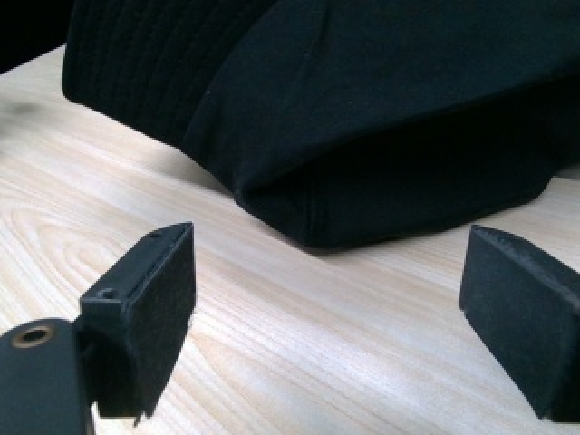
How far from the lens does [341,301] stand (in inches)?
6.39

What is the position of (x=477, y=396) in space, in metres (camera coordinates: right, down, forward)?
(0.060, 0.057, 0.125)

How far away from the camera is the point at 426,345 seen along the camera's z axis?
14.1cm

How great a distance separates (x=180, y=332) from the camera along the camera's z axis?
8.7 cm

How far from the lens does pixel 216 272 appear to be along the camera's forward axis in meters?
0.190

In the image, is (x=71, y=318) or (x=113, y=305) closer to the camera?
(x=113, y=305)

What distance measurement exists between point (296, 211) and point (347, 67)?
6.0 cm

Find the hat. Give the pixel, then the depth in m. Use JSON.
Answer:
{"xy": [414, 118], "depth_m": 0.130}

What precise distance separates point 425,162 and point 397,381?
0.090 meters

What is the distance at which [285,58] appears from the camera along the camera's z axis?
0.147 m

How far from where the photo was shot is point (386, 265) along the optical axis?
0.170 meters

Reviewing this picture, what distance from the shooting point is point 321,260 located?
180mm

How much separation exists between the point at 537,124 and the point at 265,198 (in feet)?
0.376

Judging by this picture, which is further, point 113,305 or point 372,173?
point 372,173

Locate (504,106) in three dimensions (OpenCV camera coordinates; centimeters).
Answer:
(8.5, -4.4, 15.5)

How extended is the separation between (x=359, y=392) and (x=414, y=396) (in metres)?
0.018

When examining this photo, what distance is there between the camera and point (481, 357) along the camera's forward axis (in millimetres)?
133

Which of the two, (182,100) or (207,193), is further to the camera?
(207,193)
